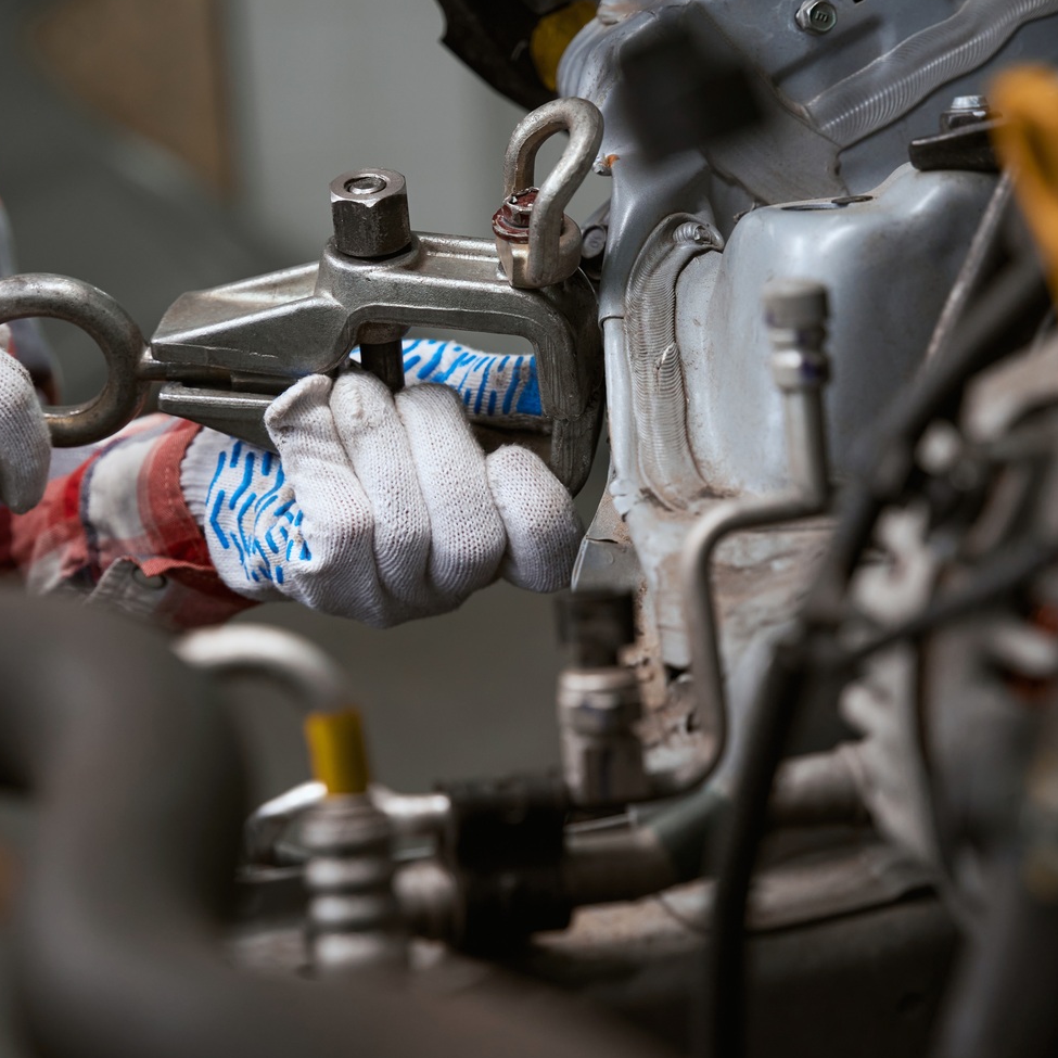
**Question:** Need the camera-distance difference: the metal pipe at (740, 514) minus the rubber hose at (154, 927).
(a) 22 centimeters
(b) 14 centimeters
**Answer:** b

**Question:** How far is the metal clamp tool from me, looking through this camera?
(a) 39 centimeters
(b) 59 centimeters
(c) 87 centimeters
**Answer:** c

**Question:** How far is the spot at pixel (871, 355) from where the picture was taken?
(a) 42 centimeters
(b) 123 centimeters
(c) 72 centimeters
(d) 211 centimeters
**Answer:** c

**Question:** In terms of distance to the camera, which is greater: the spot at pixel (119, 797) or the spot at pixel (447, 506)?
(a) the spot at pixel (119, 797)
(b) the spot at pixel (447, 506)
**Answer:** b

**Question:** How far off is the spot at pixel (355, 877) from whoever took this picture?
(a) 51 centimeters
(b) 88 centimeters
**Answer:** a

